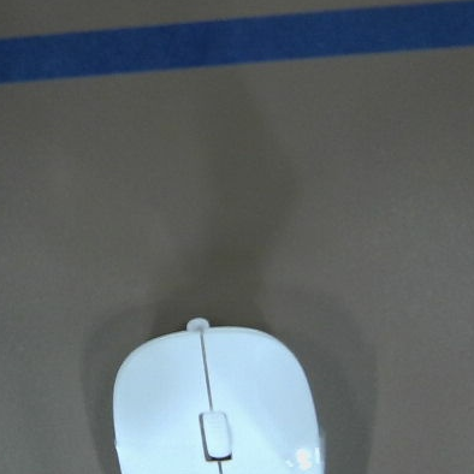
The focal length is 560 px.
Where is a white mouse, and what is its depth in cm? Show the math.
Pixel: (217, 421)
Endpoints: (113, 412), (314, 412)
Size in pixels = 314 - 113 = 201 px
Actual size ~ 5.5 cm
Distance = focal length * actual size / size in pixels = 560 * 5.5 / 201 = 15.3 cm
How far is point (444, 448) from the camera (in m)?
0.183
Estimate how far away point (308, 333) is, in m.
0.163
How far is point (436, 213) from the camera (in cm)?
14.6
